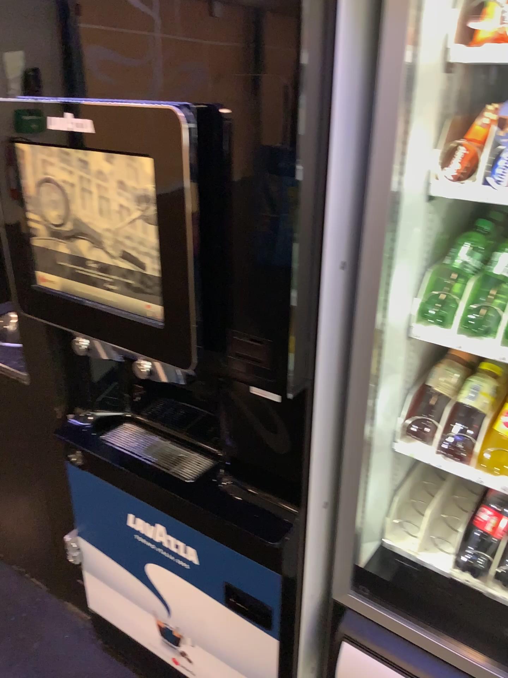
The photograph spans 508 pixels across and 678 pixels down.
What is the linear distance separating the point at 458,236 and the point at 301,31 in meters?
0.56

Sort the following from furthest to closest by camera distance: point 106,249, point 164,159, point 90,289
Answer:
1. point 90,289
2. point 106,249
3. point 164,159

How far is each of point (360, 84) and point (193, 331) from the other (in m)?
0.47

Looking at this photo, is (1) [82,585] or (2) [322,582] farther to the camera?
(1) [82,585]

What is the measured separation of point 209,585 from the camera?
1.26 m

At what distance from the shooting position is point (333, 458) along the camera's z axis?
3.65 feet

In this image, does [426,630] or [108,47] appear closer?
[108,47]

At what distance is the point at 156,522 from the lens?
4.27ft

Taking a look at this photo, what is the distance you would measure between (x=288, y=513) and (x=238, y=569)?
0.16 meters

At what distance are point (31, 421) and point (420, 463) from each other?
3.42 ft

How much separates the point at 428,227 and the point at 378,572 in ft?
2.88

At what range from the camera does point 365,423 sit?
41.8 inches

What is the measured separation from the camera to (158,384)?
1133 mm

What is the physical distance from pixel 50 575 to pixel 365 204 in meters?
1.60

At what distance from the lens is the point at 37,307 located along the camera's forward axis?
1.11 m

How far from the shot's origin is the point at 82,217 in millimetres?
980

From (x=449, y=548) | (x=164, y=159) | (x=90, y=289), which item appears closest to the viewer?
(x=164, y=159)

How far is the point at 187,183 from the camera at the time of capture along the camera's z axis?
859 millimetres

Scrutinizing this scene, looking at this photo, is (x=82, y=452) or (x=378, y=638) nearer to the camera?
(x=378, y=638)

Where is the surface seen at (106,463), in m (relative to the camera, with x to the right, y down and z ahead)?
(-0.33, 0.29, 1.26)

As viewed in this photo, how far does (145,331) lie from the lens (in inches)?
38.5

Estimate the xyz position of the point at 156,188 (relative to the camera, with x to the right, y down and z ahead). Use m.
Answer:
(-0.15, -0.22, 0.85)

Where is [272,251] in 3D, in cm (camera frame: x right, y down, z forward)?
(3, -12, 85)
